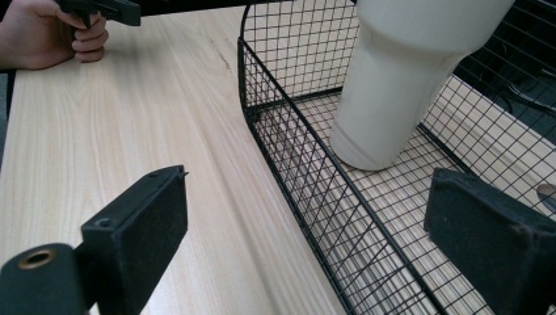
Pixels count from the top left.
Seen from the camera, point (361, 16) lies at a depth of 8.2 inches.
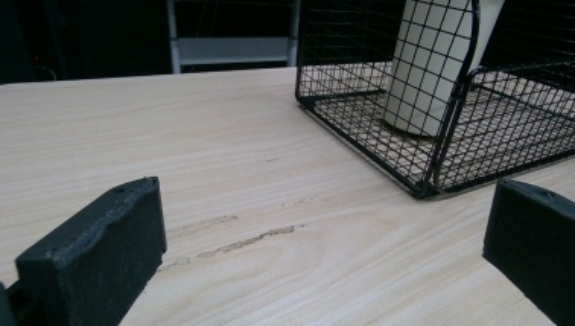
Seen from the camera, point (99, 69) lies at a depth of 72.3 inches.
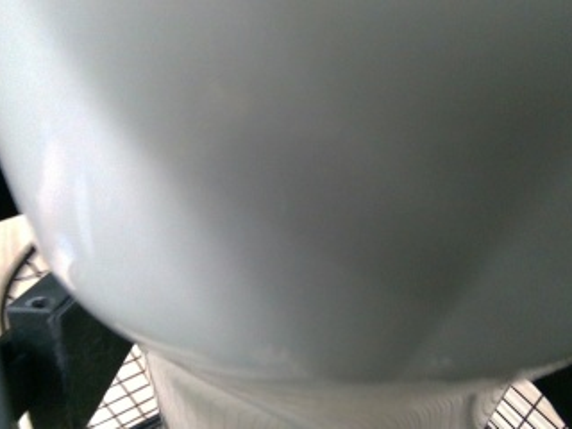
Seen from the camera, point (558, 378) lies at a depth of 2.9 inches.
